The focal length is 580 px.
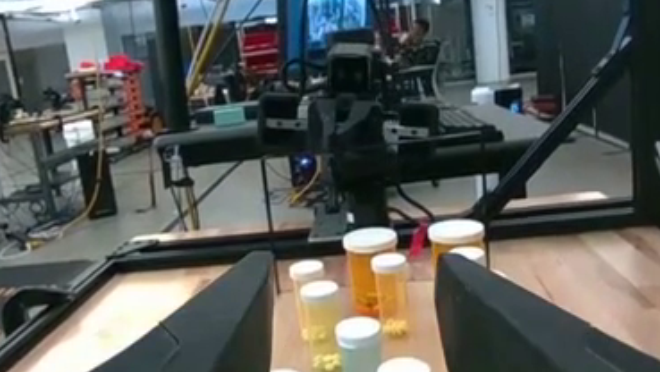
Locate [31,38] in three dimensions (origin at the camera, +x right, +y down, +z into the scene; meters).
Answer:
(-2.441, -1.203, 4.570)

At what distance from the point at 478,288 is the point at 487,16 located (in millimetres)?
4673

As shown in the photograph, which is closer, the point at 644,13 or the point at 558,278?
the point at 558,278

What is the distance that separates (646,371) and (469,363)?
0.096 ft

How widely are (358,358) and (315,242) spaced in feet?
1.05

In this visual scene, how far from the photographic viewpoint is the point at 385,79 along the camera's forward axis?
24.85 inches

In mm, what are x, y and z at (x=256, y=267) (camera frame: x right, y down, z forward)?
(-12, 14, 97)

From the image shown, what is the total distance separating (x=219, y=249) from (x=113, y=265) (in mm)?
134

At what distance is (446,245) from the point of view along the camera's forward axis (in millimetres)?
456

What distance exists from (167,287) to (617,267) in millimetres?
462

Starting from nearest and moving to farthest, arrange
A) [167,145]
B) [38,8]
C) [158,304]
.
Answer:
[158,304], [167,145], [38,8]

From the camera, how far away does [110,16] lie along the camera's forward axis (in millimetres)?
4549

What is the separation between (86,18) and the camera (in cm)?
454.9

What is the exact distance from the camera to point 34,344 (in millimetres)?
563

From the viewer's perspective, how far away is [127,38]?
461.2 centimetres

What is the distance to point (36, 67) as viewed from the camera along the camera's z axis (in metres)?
4.48

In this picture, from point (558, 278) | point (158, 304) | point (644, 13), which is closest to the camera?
point (558, 278)

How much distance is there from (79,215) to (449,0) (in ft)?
10.14

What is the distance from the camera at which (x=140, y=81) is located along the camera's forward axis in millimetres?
4360

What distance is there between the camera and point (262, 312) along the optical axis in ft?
0.28

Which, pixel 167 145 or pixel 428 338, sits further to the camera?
pixel 167 145

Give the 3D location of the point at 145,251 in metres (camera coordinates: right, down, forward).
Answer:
(-0.244, 0.086, 0.756)

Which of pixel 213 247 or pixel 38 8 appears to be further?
pixel 38 8
